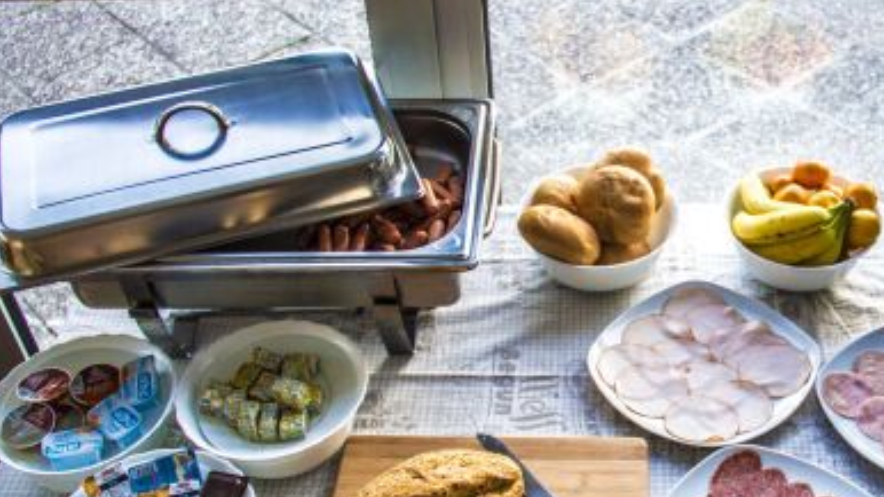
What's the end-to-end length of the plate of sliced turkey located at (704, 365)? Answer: 27 cm.
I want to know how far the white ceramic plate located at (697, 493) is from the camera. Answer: 177 cm.
